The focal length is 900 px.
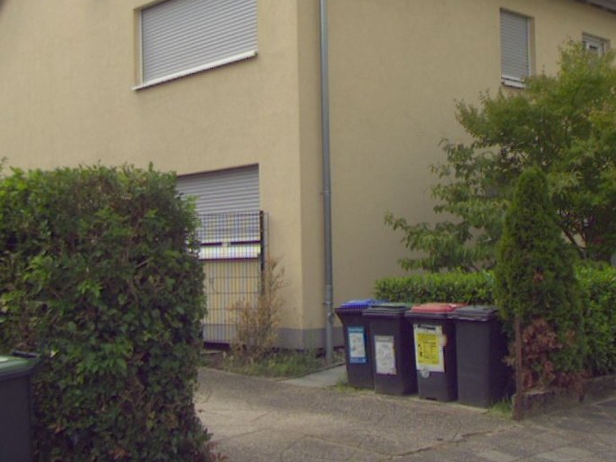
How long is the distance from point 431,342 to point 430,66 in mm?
5617

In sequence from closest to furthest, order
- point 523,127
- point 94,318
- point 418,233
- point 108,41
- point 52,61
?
1. point 94,318
2. point 418,233
3. point 523,127
4. point 108,41
5. point 52,61

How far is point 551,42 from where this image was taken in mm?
15763

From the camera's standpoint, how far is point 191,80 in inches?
518

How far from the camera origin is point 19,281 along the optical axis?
5196 mm

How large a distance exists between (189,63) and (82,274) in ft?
29.2

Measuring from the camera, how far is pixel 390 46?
12790 mm

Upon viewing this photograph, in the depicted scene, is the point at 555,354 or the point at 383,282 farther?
the point at 383,282

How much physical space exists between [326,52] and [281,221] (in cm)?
219

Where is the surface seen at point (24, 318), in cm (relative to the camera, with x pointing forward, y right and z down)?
(522, -168, 50)

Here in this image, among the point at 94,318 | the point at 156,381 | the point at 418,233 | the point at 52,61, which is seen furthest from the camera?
the point at 52,61

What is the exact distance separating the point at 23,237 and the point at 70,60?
11100 millimetres

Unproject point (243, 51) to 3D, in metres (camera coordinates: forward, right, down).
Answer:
(12.23, -0.89, -2.35)

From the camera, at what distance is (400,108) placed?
1290 cm

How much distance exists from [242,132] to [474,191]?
10.5 feet

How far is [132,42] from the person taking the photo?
14.3 m

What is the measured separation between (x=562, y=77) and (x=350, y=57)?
9.06ft

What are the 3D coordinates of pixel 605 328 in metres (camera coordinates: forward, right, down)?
(9.05, 2.92, 0.92)

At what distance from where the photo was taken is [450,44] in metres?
13.8

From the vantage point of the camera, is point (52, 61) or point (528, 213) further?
point (52, 61)

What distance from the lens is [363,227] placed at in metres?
12.3

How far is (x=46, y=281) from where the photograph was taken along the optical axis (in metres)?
4.97

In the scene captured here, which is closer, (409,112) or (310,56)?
(310,56)
